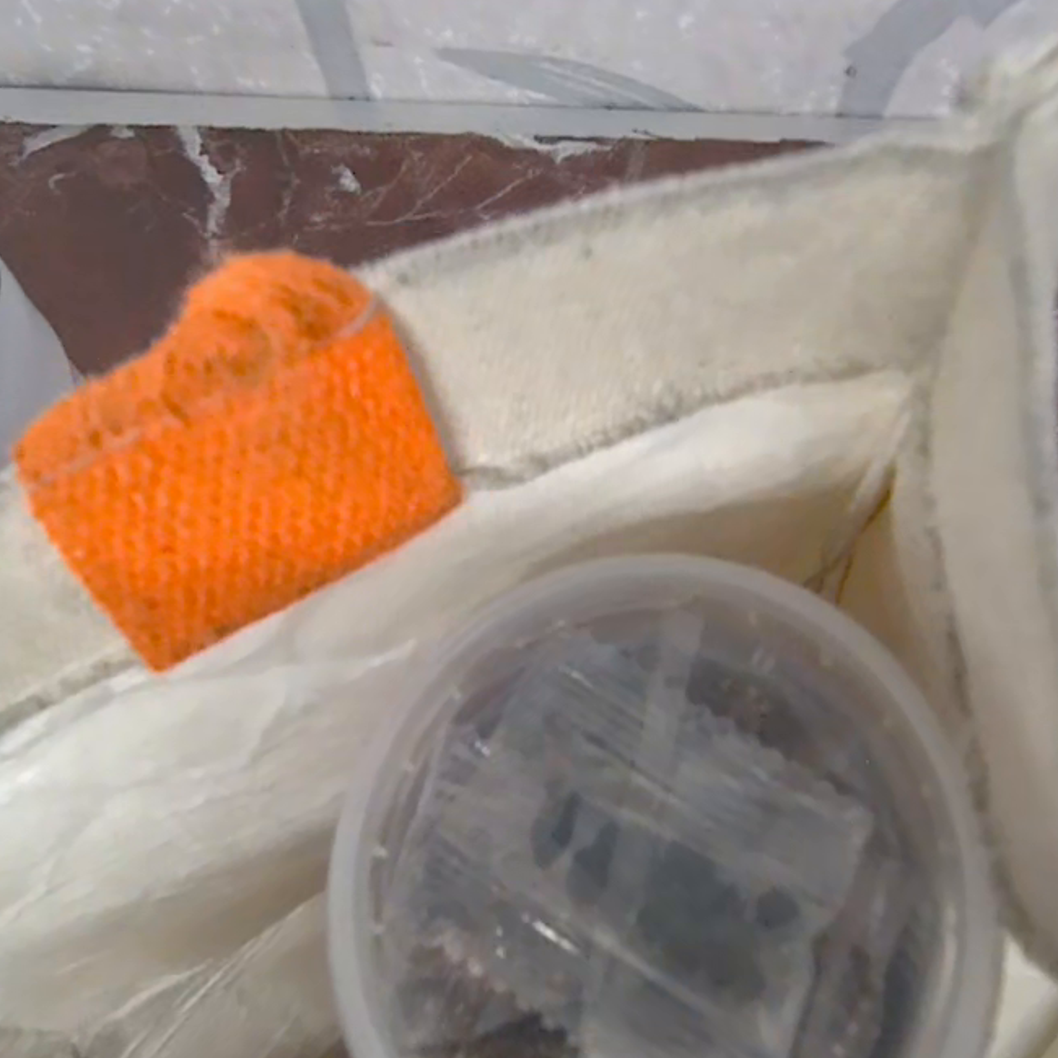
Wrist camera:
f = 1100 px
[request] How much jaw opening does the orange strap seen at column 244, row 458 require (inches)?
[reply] 1.5 in
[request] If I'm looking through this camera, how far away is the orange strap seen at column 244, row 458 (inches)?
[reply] 4.1 in
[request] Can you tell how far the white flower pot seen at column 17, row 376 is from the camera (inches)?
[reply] 11.2 in
